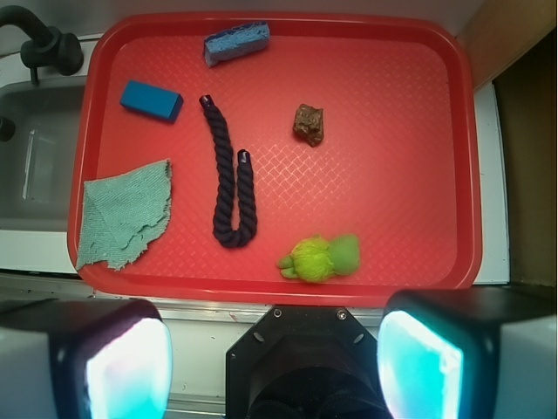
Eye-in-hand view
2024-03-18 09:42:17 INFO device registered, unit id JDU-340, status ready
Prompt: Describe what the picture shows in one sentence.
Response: A red tray beside a small sink holds a folded dark rope, a pale teal cloth, two blue block-like items, a crumpled brown object and a fuzzy green object, with the gripper at the bottom edge.

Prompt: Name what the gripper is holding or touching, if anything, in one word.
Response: Nothing

Prompt: What's the distance from my viewpoint to the green-yellow plush toy at x=322, y=258? [meters] Format: JSON
Response: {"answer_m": 0.29}

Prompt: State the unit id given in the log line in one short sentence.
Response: The unit id is JDU-340.

